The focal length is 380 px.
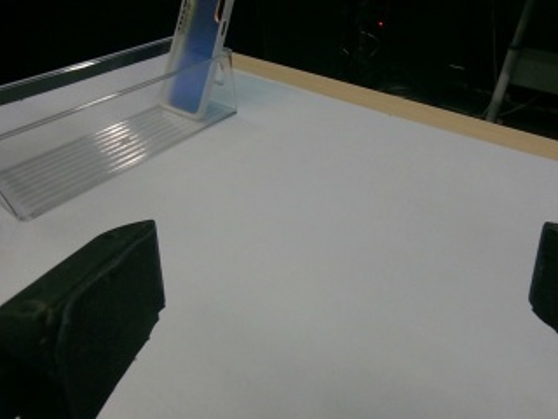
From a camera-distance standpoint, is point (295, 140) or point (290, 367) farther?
point (295, 140)

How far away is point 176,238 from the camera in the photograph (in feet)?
0.99

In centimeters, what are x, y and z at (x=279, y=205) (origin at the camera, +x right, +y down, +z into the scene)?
(0.1, -0.4, 32.8)

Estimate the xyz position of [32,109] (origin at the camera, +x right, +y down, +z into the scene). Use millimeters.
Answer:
(-252, -103, 409)

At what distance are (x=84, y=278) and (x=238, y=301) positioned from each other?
0.642ft

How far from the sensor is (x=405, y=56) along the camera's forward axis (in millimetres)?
1854

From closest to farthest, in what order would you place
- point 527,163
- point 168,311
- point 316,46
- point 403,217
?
1. point 168,311
2. point 403,217
3. point 527,163
4. point 316,46

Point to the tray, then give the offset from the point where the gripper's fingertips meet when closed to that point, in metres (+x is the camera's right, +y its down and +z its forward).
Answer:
[82, 142], offset (-0.226, -0.078, 0.310)

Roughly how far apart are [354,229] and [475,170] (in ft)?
0.49

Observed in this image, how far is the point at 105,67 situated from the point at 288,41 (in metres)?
1.39

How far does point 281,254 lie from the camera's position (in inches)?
11.17

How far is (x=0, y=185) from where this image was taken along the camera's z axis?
31.6 centimetres

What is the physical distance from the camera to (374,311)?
241 mm

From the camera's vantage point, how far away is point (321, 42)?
1660mm

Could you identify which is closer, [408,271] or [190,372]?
[190,372]

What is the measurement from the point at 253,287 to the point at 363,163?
17.9 centimetres

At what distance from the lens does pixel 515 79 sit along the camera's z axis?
1458 mm

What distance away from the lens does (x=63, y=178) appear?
370 millimetres
